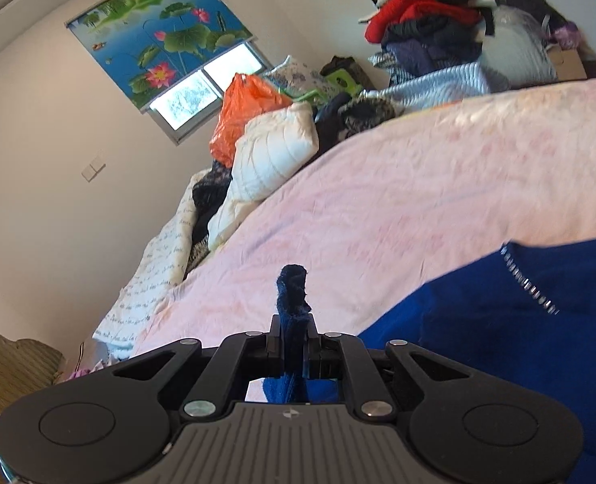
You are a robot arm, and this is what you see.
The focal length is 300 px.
Guess how far the white quilted jacket at column 273, row 158 is from the lens. Roughly is fine. Spell it out.

eighty-two centimetres

How much further away from here is the point at column 355, row 25 than the orange plastic bag at column 244, row 109? Roughly is fine. Spell it out.

ninety-nine centimetres

Could you tell me how far apart the orange plastic bag at column 244, row 109 and the white quilted jacket at column 273, row 158 really are? Roughly is fine. Spell it out.

forty-three centimetres

The point at column 84, row 197 is it farther from camera than the point at column 240, row 281? True or false?

true

How much distance separates the camera from the point at column 45, row 319? Roughly is fine. Spell it out.

one hundred fifty-seven centimetres

